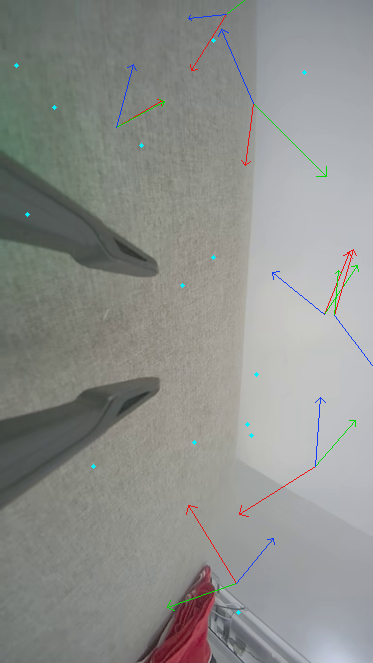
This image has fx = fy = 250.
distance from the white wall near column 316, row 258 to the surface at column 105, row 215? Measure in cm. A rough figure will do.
Somewhere around 33 cm.

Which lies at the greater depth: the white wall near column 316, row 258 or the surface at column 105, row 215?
The white wall near column 316, row 258, I'd say.

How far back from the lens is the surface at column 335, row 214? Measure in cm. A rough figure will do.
Roughly 33 cm.

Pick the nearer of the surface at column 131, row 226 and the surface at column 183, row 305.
Looks like the surface at column 131, row 226.

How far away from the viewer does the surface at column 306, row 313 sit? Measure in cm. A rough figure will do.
40 cm.

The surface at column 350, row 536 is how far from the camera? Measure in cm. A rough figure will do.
About 52 cm.

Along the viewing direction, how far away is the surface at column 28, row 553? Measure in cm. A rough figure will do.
About 12 cm.

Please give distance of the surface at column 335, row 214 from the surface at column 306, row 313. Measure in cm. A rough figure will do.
Approximately 14 cm.

